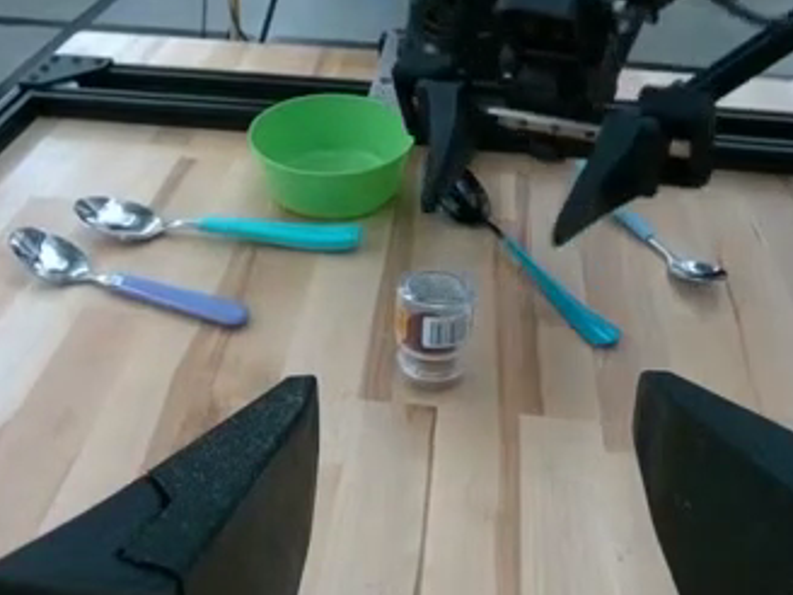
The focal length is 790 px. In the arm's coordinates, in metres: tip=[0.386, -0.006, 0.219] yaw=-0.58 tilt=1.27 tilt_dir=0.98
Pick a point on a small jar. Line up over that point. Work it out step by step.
Small jar: pixel (436, 301)
Where the gripper would land: below the picture
Offset right in the picture ≈ 0.009 m
Offset up in the picture ≈ 0.235 m
Picture right, in the arm's axes = (cos(yaw), sin(yaw)) = (cos(-0.58), sin(-0.58)) = (0.836, -0.548)
Picture up, in the arm's axes = (-sin(yaw), cos(yaw)) = (0.548, 0.836)
Move = offset right * picture right + offset up * picture up = 0.009 * (0.836, -0.548) + 0.235 * (0.548, 0.836) = (0.136, 0.192) m
Target = tip + move = (0.386, -0.006) + (0.136, 0.192) = (0.522, 0.186) m
Distance to move = sqrt(0.136^2 + 0.192^2) = 0.235 m
Lined up before the move (within 0.02 m)? 0.235 >= 0.02, so no
